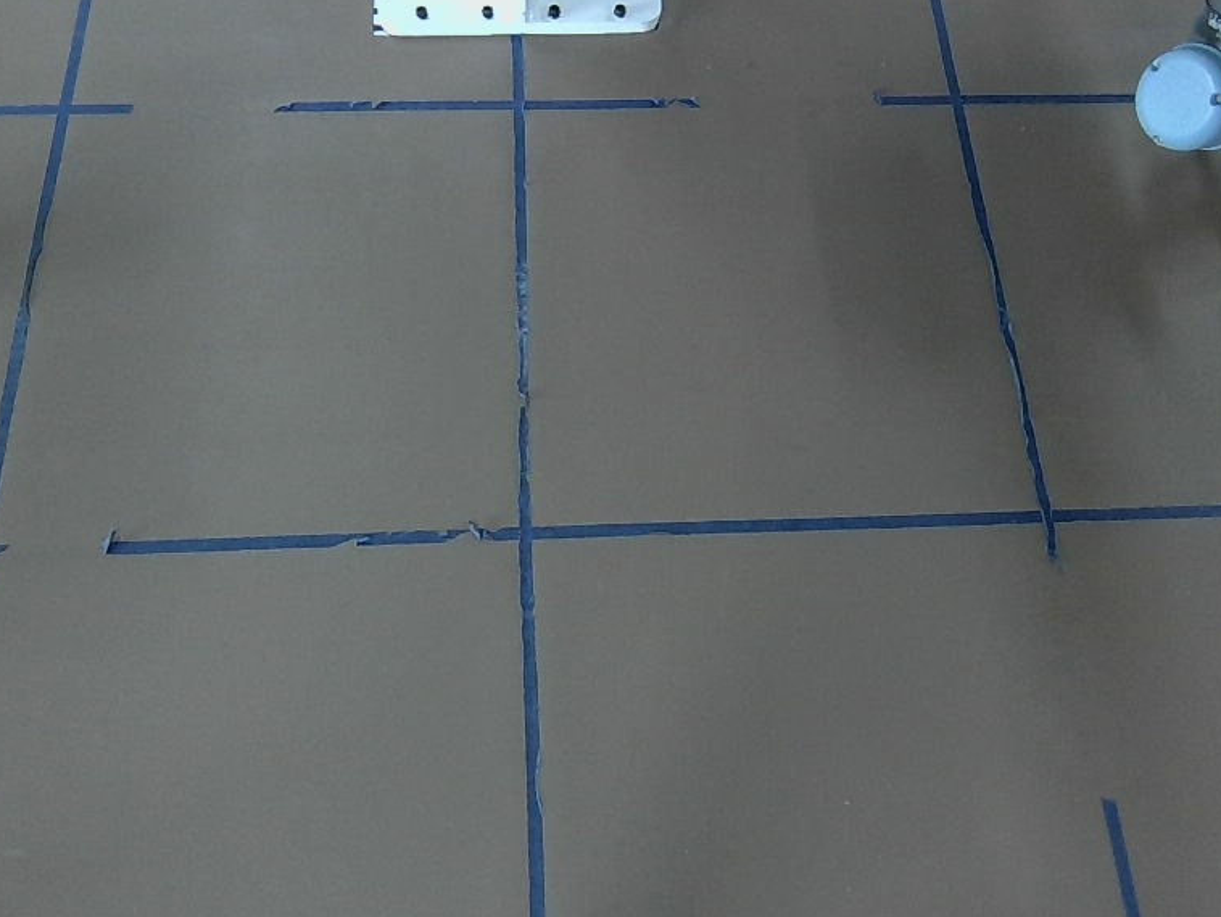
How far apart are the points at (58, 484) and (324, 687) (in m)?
0.26
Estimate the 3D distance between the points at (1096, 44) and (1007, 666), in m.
0.61
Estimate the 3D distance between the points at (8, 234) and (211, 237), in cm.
16.6
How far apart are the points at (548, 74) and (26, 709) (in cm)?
66.5
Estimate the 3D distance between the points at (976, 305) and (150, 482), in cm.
67.6
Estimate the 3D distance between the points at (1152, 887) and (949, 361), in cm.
40.4
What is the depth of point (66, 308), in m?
0.89
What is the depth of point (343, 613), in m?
0.81
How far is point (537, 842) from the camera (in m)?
0.75
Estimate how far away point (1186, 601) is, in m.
0.84
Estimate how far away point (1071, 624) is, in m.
0.82
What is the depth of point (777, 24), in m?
1.05
